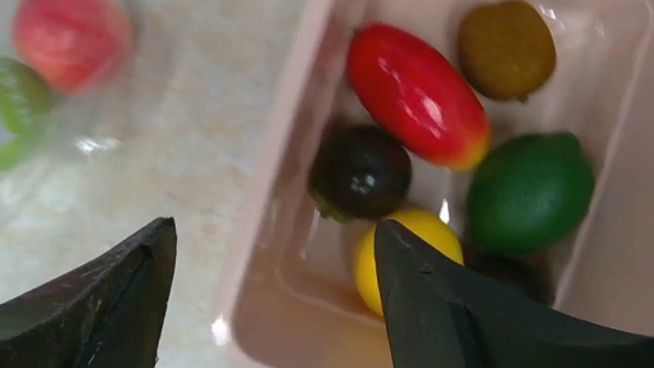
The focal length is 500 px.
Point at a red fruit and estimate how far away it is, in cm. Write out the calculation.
Location: (407, 83)
Opposite edges: (353, 40), (485, 152)
Apparent span = √((485 − 353)² + (152 − 40)²) = 173 px
Real span ≈ 11.2 cm
Distance = focal length × real span ÷ apparent span = 500 × 11.2 ÷ 173 = 32.4 cm
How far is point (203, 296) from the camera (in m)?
0.395
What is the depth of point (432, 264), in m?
0.103
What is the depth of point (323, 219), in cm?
38.3
